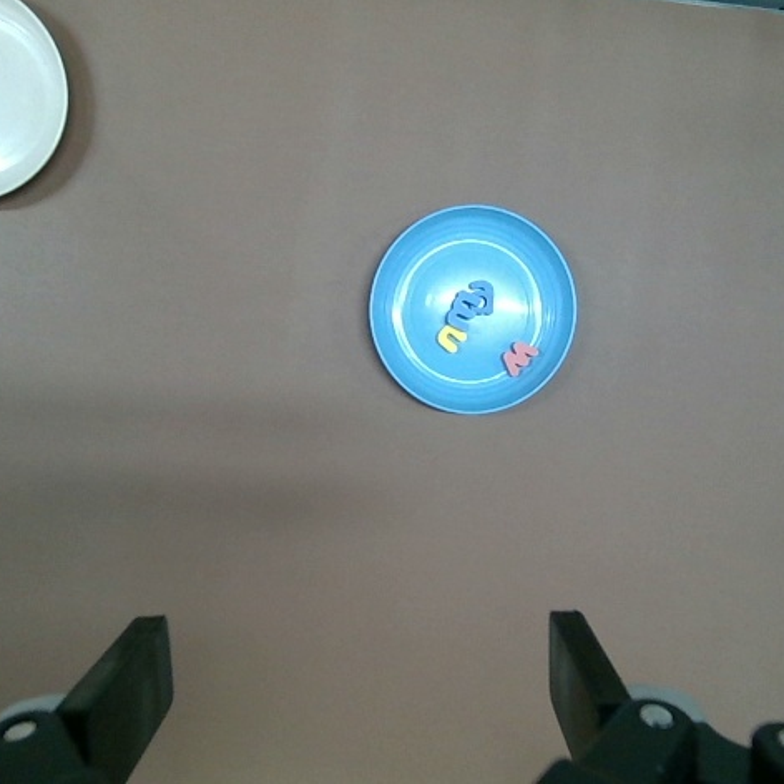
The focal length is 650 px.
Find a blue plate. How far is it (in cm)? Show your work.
Pixel: (472, 293)
Endpoints: (371, 309), (577, 309)
Apparent size = 577 - 371 = 206 px
True size ≈ 19.7 cm
Distance from the camera = focal length × true size / apparent size = 650 × 19.7 / 206 = 62.2 cm
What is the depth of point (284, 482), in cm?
63.9
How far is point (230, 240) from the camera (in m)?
0.619
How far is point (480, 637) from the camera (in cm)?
65.9
